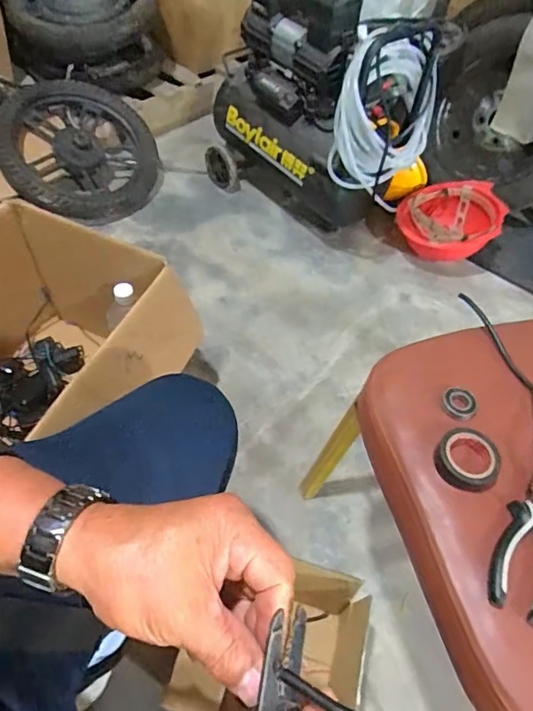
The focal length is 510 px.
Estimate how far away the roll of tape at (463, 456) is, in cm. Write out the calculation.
Opposite edges: (433, 459), (500, 459)
Real span ~ 6.2 cm
Span in the image = 500 - 433 = 67 px
Depth = focal length * real span / span in the image = 510 * 6.2 / 67 = 47.2 cm
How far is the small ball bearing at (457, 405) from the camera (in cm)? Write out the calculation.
Opposite edges: (441, 403), (476, 403)
Real span ~ 3.5 cm
Span in the image = 476 - 441 = 35 px
Depth = focal length * real span / span in the image = 510 * 3.5 / 35 = 51.0 cm
